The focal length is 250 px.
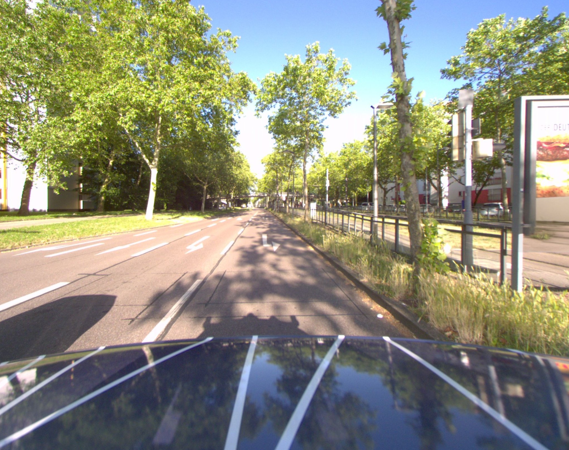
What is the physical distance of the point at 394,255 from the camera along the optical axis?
22.8 feet

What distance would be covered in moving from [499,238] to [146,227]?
19258 mm

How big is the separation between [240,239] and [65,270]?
23.9ft

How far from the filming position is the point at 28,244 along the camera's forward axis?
9.72 metres

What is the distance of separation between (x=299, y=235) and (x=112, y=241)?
31.4 feet

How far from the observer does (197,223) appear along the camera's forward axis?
2422cm

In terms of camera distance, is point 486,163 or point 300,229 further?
point 300,229

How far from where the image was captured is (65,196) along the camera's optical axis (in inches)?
1359

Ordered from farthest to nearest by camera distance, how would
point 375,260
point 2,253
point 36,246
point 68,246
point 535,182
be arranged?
point 68,246 > point 36,246 > point 2,253 > point 375,260 > point 535,182

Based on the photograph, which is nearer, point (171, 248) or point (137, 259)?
point (137, 259)

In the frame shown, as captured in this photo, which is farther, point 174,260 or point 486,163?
point 174,260

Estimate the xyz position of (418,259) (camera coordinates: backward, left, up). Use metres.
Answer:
(-4.44, -2.09, -0.54)

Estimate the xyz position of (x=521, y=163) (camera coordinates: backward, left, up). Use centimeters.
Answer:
(-355, -293, 79)

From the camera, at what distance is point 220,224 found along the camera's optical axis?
73.6ft

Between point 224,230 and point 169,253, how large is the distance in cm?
828

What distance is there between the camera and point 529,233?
11.8ft

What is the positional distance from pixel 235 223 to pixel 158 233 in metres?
9.17

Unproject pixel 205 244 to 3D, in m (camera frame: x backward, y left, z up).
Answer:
(-11.28, 3.67, -0.86)

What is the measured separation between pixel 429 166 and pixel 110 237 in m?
15.5

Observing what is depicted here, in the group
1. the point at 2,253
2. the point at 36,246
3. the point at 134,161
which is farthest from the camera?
the point at 134,161

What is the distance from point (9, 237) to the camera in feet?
33.6

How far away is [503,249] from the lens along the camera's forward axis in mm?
3919

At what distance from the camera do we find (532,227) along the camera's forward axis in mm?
3588
